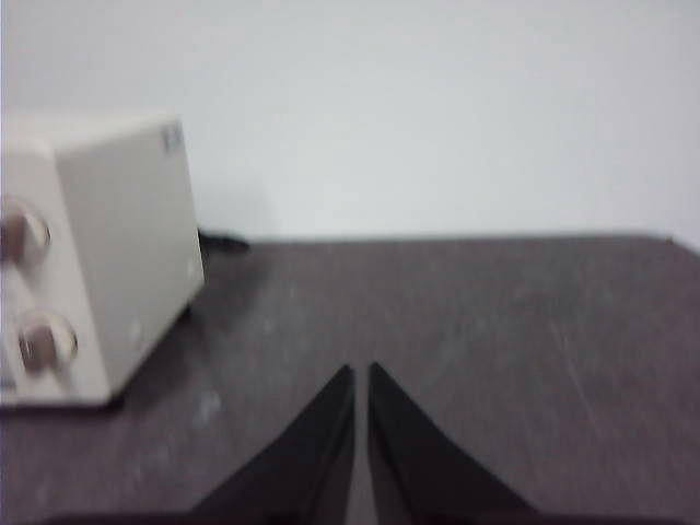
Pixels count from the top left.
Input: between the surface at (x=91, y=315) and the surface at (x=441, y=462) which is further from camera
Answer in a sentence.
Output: My answer is the surface at (x=91, y=315).
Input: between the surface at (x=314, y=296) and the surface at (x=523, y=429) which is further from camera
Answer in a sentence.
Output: My answer is the surface at (x=314, y=296).
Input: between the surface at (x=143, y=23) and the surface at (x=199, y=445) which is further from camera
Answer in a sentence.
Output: My answer is the surface at (x=143, y=23).
